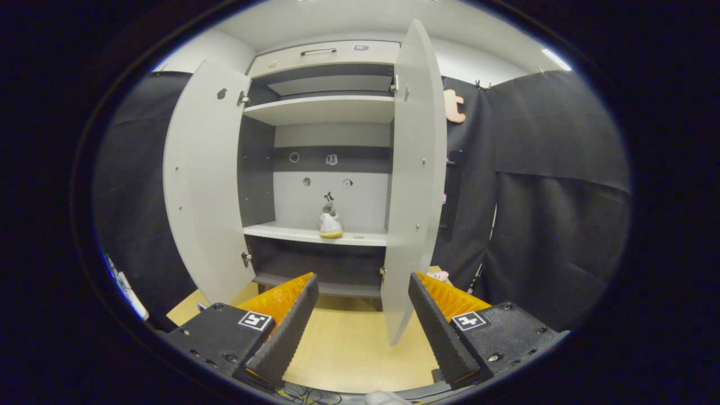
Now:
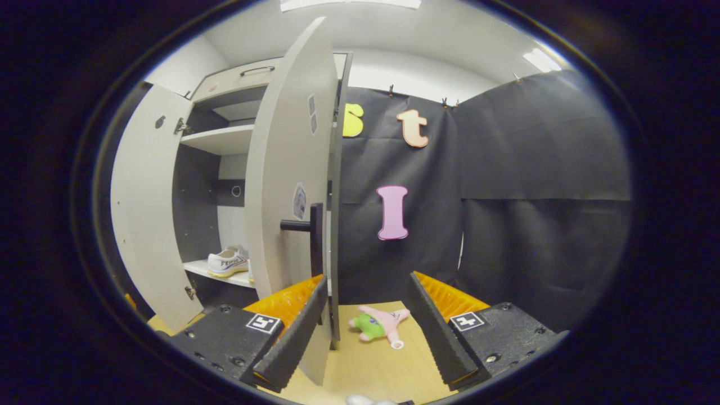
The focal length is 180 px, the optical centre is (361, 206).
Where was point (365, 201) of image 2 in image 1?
hidden
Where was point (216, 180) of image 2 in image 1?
[273, 148]
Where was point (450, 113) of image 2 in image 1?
[484, 94]
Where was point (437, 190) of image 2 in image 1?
[474, 163]
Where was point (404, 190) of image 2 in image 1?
[446, 160]
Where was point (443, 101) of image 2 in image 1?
[477, 83]
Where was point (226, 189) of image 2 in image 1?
[283, 156]
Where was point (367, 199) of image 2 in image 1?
hidden
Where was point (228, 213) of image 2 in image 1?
[284, 178]
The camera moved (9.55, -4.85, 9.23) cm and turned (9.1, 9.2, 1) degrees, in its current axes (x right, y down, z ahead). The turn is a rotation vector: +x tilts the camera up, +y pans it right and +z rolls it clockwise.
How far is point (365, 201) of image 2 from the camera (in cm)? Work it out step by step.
Match in image 1: hidden, so can't triangulate
Estimated depth: about 90.3 cm
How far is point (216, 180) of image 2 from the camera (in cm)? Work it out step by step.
Match in image 1: (273, 148)
Lens distortion: too large to triangulate
Estimated depth: about 55.8 cm
